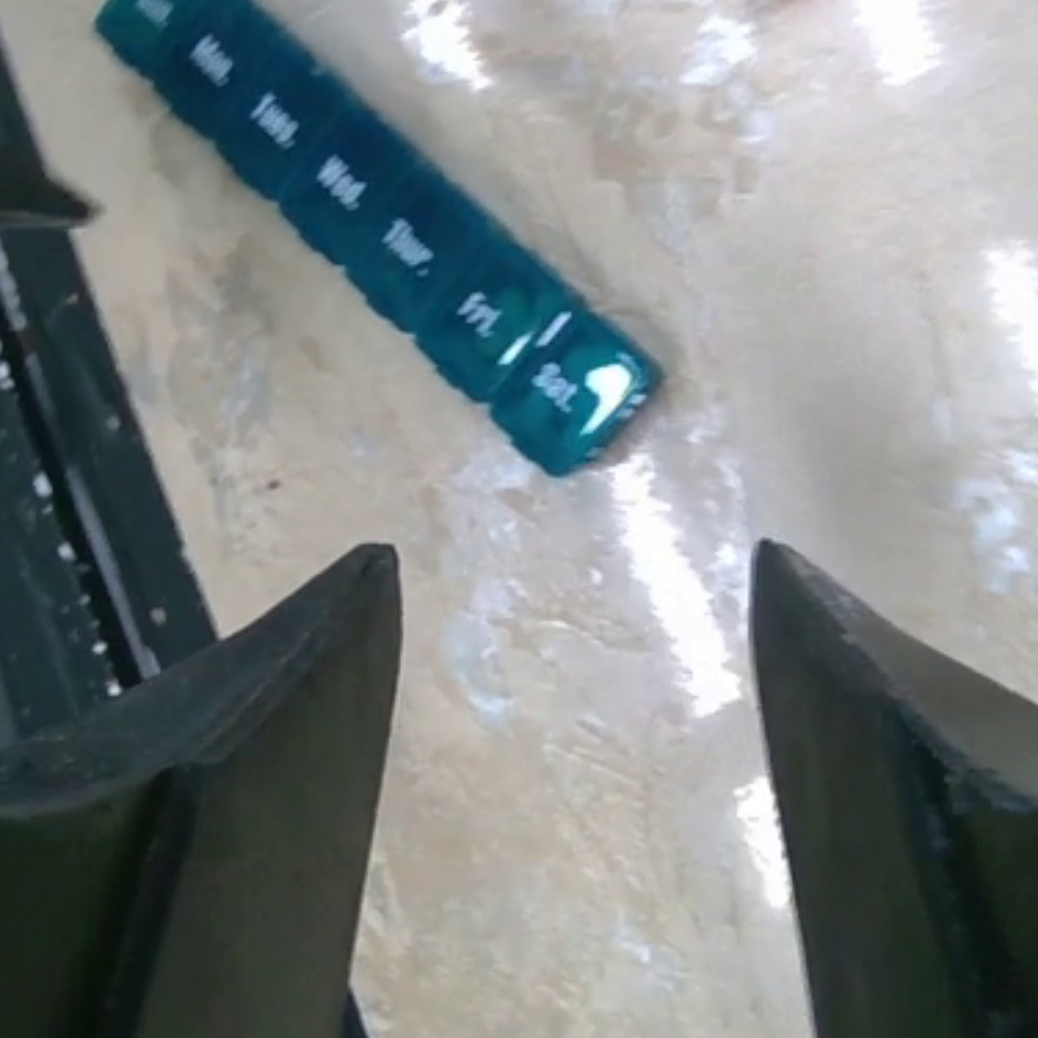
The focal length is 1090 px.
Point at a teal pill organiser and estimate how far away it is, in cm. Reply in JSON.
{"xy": [564, 379], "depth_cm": 27.9}
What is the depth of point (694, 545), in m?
0.294
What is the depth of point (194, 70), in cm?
31.3
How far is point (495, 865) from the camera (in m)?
0.314
